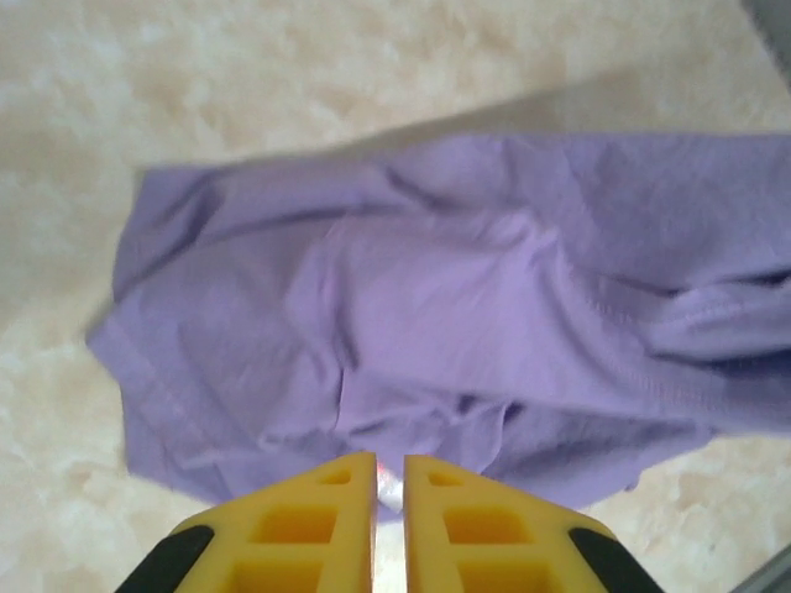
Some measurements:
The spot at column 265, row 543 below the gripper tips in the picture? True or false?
True
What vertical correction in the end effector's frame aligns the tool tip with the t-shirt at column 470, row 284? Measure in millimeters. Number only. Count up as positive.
-36
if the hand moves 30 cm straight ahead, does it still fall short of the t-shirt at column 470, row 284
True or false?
False
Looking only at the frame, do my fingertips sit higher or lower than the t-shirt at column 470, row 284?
Lower
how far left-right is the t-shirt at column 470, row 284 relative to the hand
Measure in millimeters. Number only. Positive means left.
-43
